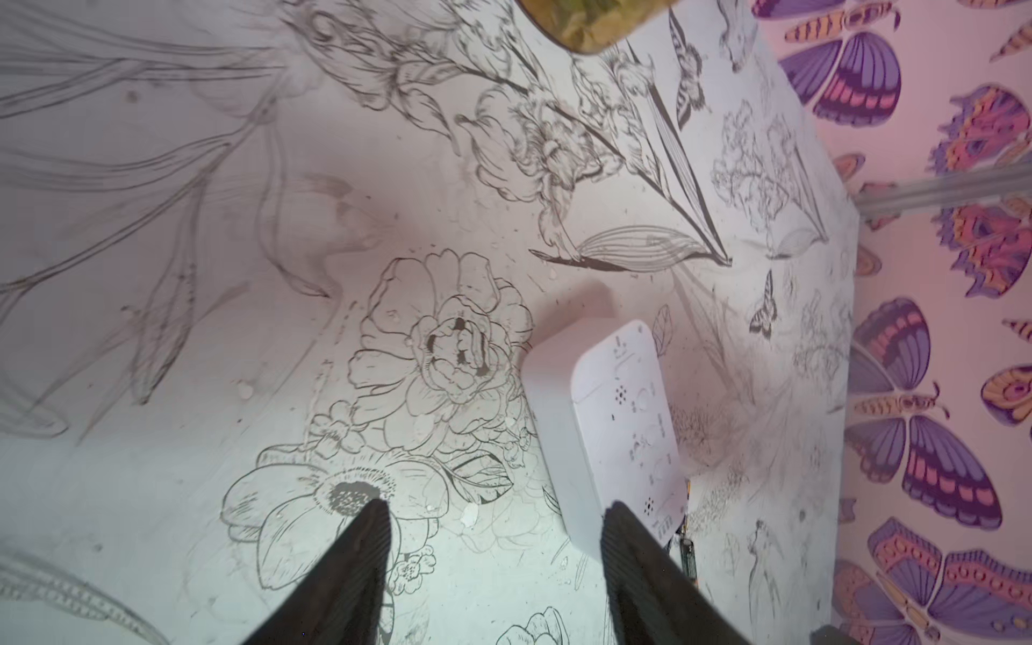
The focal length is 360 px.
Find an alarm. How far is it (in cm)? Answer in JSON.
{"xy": [614, 425], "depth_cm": 20.0}
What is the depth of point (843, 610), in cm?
57.8
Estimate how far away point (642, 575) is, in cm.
7.1
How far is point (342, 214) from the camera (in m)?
0.166
